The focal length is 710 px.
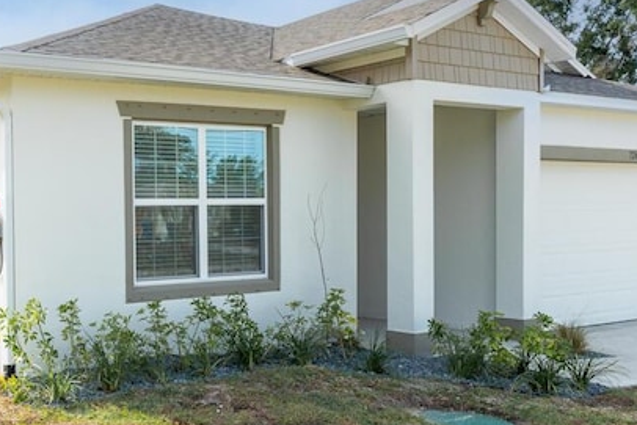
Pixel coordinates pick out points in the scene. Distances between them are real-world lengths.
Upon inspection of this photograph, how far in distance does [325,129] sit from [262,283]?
195cm

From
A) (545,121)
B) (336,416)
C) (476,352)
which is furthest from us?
(545,121)

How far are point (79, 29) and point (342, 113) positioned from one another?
3341 millimetres

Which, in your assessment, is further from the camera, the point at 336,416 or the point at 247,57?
the point at 247,57

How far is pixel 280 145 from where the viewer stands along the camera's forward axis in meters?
8.00

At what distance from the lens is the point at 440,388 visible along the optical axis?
6.87m

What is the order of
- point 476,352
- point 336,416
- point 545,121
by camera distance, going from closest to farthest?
point 336,416 → point 476,352 → point 545,121

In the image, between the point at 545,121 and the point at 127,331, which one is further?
the point at 545,121

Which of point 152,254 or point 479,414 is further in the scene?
point 152,254

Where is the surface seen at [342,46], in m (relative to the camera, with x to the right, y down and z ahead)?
(0.28, -1.92, 8.17)

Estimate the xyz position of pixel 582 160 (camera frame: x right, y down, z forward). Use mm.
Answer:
(3752, -743, 10337)

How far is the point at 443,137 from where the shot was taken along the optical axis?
33.1 ft

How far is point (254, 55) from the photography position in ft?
29.1

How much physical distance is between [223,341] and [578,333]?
13.7 feet

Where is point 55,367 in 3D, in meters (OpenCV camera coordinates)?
(-2.42, 1.43, 6.48)

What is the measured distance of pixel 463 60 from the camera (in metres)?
8.26

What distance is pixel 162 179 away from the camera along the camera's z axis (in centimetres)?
738

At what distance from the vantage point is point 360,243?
10.9 m

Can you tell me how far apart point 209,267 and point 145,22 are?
11.9 feet

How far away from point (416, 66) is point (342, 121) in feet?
3.81

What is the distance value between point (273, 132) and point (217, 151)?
69cm

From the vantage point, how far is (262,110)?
7.83 metres

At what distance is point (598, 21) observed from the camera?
29108 mm
